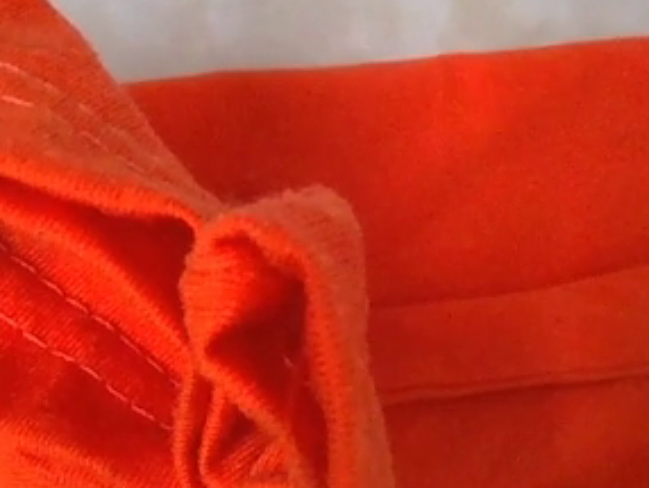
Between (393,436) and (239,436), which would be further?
(393,436)

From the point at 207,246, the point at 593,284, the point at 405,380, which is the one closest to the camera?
the point at 207,246

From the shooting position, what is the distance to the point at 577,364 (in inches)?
7.81

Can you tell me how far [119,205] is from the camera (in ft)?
0.239

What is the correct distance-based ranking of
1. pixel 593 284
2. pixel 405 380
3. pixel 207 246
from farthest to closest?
pixel 593 284 → pixel 405 380 → pixel 207 246

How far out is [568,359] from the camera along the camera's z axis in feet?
0.650

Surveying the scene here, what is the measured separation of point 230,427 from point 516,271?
0.141 metres

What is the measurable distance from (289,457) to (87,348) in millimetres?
28

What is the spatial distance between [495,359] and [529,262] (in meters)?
0.026

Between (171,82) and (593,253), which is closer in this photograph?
(171,82)

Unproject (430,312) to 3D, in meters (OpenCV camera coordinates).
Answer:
(0.023, 0.015, 0.193)

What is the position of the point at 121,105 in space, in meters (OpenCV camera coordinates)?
(-0.021, -0.014, 0.093)

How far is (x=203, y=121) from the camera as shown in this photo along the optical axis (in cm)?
18.8

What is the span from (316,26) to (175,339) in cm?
13.5

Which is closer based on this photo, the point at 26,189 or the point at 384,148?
the point at 26,189

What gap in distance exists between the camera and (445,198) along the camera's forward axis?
0.659 feet

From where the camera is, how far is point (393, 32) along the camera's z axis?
8.07 inches

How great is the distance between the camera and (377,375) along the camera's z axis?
0.608ft

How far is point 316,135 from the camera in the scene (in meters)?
0.195

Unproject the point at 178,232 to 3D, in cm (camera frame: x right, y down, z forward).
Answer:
(-1.3, -0.1, 7.7)

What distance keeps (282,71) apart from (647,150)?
0.091m

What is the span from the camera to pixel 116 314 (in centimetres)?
8.4

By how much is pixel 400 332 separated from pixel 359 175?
3.5cm
